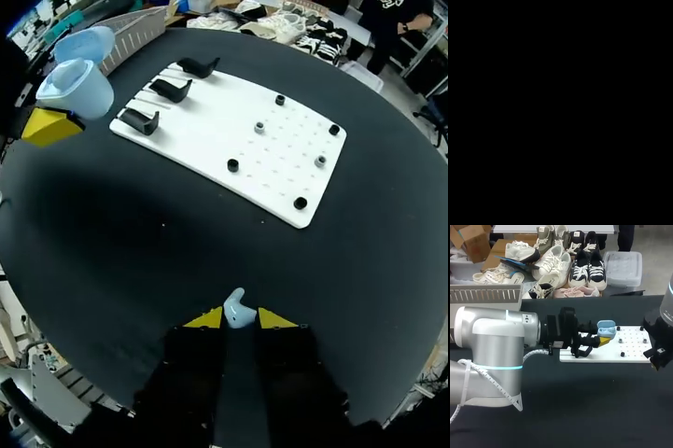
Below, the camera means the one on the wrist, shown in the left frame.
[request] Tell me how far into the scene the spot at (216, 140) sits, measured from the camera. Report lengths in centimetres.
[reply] 21 centimeters
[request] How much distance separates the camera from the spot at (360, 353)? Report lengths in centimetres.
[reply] 17 centimeters
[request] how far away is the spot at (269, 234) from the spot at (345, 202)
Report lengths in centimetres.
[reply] 11 centimeters
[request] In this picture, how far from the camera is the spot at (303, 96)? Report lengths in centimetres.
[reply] 23 centimeters
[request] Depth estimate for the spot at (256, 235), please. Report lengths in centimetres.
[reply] 20 centimeters
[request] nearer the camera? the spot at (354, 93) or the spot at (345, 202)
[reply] The spot at (345, 202)
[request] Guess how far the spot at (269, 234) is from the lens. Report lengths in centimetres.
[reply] 20 centimeters
